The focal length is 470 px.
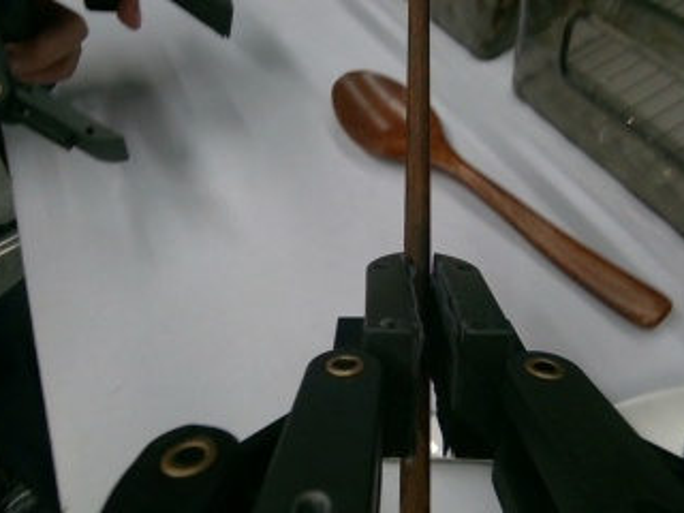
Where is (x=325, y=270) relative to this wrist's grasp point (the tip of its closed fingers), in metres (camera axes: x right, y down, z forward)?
(-0.023, 0.000, 0.096)

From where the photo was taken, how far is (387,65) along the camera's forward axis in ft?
0.868

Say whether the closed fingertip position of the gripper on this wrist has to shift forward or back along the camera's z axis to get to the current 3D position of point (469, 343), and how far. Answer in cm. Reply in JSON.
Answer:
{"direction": "back", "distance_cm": 4.3}

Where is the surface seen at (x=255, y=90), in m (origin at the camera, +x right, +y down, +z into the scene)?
(-0.051, -0.099, 0.281)

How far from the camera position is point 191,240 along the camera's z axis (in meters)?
0.236

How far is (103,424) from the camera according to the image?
0.199 m

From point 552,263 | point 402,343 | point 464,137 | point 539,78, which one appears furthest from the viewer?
point 464,137

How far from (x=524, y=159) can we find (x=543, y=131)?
0.064ft

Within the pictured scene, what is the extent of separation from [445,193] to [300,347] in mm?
95

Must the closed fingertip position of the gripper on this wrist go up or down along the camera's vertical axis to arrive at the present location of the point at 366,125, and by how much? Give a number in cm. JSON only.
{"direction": "up", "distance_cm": 7.0}

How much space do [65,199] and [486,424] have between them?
10.91 inches

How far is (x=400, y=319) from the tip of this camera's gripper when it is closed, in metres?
0.040

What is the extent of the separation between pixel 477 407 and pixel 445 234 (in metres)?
0.137

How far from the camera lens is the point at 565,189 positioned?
7.79 inches

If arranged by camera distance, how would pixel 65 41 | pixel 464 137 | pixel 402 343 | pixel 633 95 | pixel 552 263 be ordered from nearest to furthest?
pixel 402 343 → pixel 633 95 → pixel 552 263 → pixel 464 137 → pixel 65 41

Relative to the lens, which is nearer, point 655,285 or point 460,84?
point 655,285

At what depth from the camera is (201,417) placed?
0.620 ft

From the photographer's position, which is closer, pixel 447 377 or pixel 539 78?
pixel 447 377

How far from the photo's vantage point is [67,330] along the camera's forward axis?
22.8 centimetres

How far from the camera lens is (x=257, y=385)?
0.190 meters

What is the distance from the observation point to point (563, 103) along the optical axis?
0.652 ft

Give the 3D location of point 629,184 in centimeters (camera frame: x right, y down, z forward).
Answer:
(12.0, -3.0, 18.6)

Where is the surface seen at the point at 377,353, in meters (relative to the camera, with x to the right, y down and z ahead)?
(0.005, 0.015, 0.070)

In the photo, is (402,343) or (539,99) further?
(539,99)

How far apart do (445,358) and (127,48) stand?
35.1 centimetres

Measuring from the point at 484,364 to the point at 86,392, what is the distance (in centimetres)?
19.7

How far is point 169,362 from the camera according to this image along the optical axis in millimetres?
205
